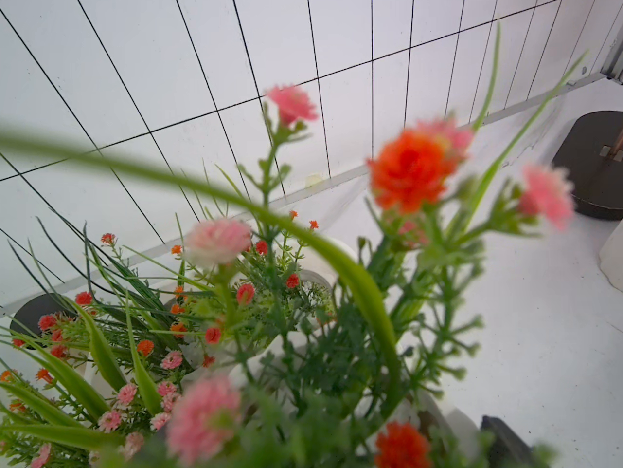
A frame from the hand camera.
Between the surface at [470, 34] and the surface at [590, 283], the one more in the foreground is the surface at [590, 283].
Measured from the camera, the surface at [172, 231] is 47.2cm away.
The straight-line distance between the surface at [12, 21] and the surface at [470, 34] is 50.6cm.
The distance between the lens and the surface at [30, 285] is 43.6cm.
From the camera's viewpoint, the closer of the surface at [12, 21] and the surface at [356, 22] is the surface at [12, 21].
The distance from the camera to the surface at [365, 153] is 51.9cm.
